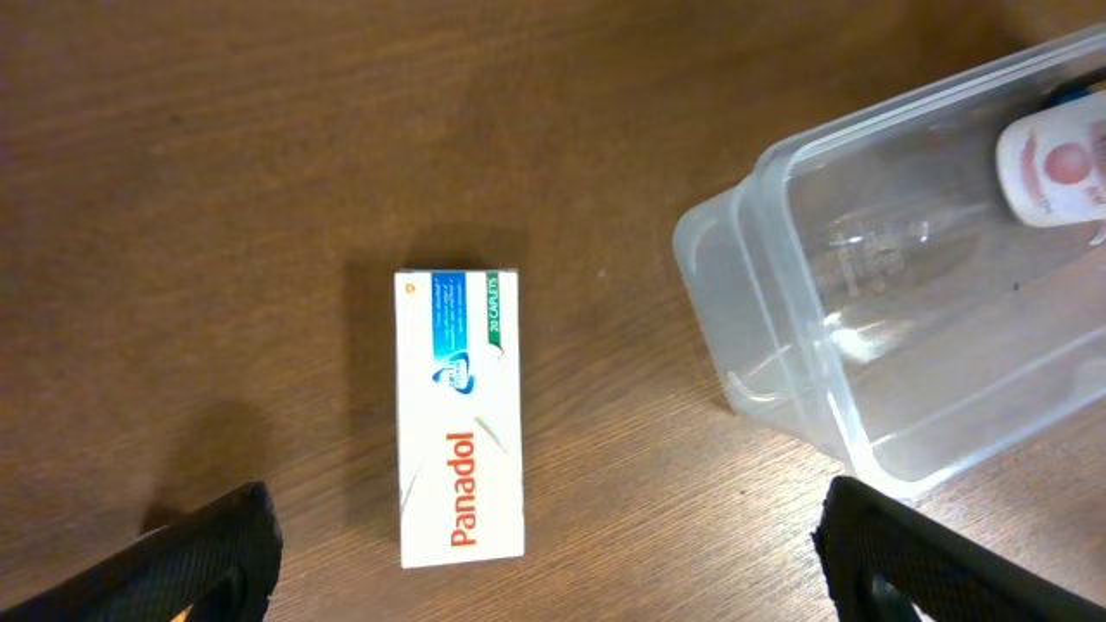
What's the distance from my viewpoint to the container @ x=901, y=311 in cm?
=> Approximately 31.1 cm.
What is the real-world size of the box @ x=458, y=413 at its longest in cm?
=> Somewhere around 11.9 cm.
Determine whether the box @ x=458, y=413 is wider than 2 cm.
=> Yes
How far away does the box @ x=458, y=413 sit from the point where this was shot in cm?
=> Maybe 23.1 cm.
